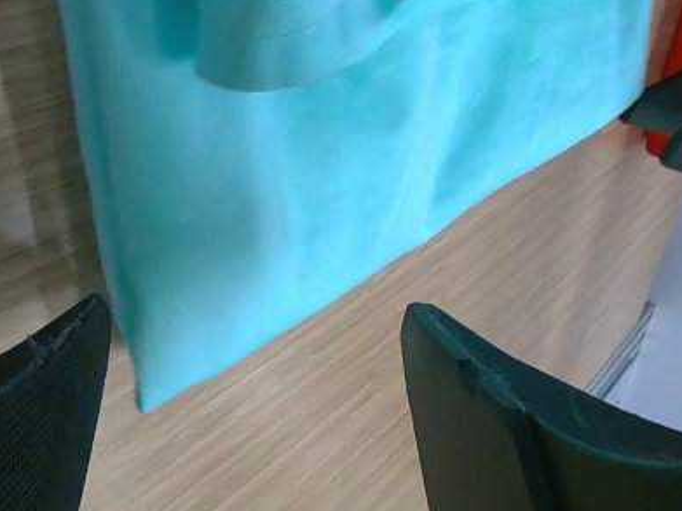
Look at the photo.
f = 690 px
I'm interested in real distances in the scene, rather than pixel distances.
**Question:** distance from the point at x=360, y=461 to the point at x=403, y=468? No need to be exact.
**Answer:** About 6 cm apart.

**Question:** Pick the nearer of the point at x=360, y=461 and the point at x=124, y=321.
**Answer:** The closer one is the point at x=124, y=321.

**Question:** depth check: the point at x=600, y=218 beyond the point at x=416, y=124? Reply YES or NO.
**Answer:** YES.

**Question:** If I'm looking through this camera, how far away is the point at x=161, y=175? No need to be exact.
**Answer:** Maybe 13 cm.

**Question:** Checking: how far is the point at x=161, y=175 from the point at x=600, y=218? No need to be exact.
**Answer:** It's about 42 cm.

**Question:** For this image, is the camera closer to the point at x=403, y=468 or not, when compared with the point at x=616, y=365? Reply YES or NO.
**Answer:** YES.

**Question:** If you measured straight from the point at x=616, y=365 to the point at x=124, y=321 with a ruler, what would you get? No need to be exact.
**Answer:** That's roughly 74 cm.

